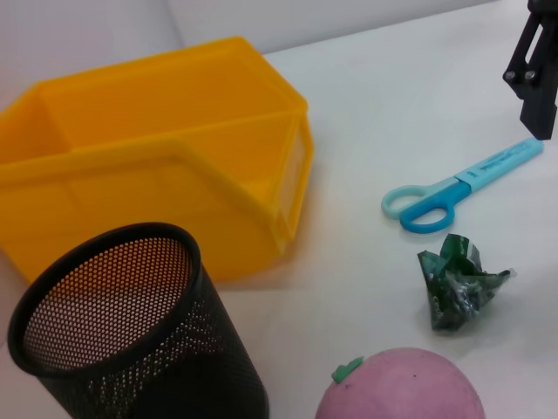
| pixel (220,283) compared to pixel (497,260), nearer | pixel (497,260) |
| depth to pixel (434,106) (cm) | 46.2 |
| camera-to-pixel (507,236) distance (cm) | 31.7 |
